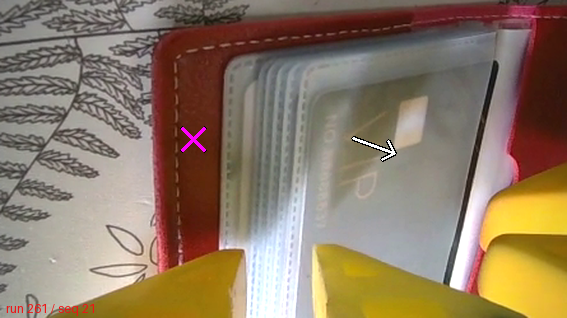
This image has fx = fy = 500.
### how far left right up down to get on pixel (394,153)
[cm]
Translate 2.4 centimetres to the right and 1.4 centimetres up.

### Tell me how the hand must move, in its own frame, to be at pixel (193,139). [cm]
The move is 1.5 centimetres to the left, 2.6 centimetres up and 0.5 centimetres forward.

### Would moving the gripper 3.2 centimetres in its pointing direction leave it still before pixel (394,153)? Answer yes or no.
no

